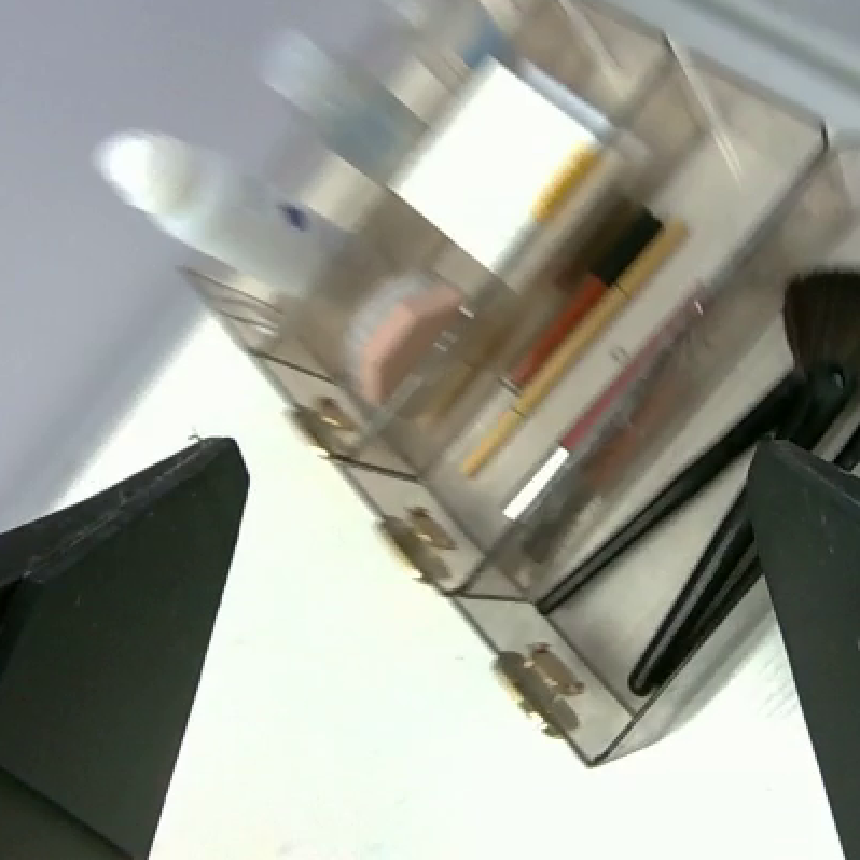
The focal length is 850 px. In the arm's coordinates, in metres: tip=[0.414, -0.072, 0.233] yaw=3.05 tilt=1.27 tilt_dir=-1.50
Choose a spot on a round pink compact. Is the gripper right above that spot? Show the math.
Round pink compact: at (395, 335)
Where the gripper would land: (763, 576)
Error right in the image ≈ -0.130 m
Error up in the image ≈ 0.102 m
Image right, in the arm's axes = (cos(yaw), sin(yaw)) = (cos(3.05), sin(3.05)) = (-0.996, 0.091)
Image up, in the arm's axes = (-sin(yaw), cos(yaw)) = (-0.091, -0.996)
Move = error right · image right + error up · image up = -0.130 · (-0.996, 0.091) + 0.102 · (-0.091, -0.996) = (0.120, -0.113) m
Target = tip + move = (0.414, -0.072) + (0.120, -0.113) = (0.534, -0.185) m
Length of the move = √(0.120² + (-0.113)²) = 0.165 m
Lined up (within 0.02 m)? 0.165 ≥ 0.02, so no
